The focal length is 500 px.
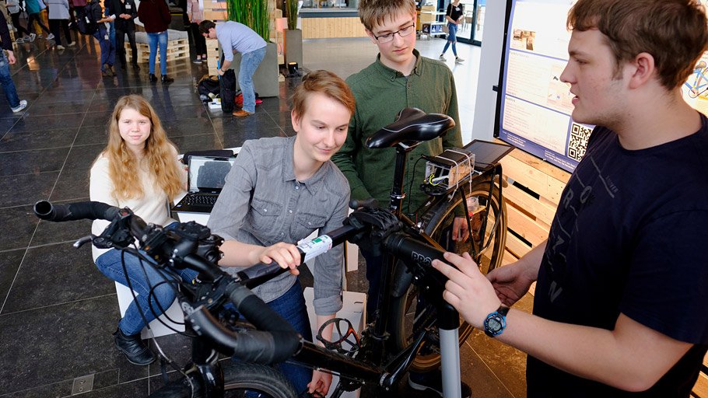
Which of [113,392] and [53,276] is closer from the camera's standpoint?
[113,392]

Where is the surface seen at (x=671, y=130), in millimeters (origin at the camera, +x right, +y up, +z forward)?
(662, 142, 1032)

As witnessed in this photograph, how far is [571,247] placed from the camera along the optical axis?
1.22 metres

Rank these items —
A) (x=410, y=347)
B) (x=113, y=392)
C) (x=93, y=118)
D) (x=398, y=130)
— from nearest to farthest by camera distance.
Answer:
(x=398, y=130), (x=410, y=347), (x=113, y=392), (x=93, y=118)

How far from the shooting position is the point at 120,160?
8.59 ft

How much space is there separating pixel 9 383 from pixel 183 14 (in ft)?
52.2

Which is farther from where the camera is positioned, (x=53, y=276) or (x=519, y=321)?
(x=53, y=276)

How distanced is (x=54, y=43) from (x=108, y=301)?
13286 mm

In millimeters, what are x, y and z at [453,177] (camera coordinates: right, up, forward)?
(430, 92, 2133)

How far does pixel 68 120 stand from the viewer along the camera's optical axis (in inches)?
278

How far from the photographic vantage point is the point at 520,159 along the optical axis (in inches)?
120

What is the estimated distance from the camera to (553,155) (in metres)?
2.77

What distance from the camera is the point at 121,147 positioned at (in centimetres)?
268

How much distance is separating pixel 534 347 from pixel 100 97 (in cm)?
879

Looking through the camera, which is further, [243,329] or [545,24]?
[545,24]

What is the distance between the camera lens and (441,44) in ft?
49.5

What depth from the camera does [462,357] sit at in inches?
111

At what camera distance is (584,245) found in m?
1.17

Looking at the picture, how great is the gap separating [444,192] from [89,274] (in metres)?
2.78

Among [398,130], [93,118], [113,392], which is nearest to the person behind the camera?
[398,130]

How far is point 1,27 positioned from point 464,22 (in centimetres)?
1210

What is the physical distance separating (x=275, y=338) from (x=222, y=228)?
86 centimetres

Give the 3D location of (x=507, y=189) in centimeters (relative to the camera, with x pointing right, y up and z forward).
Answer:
(101, 6, 327)
